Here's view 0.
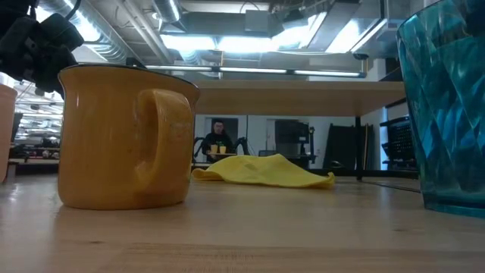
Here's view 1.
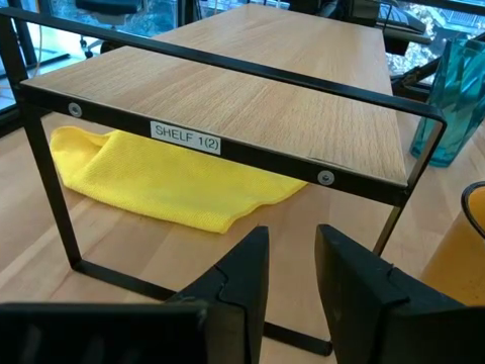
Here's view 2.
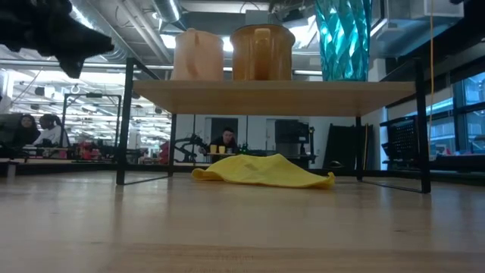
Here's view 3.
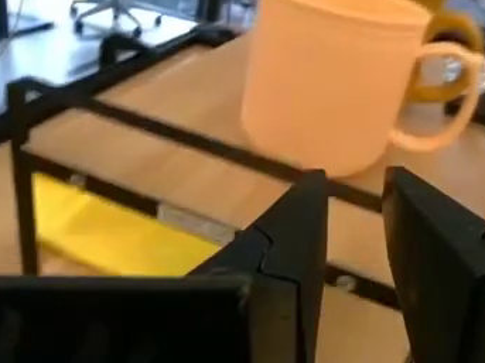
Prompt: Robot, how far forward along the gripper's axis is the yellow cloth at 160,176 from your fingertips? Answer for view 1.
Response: 20.9 cm

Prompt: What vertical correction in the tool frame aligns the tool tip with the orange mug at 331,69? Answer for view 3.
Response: 0.5 cm up

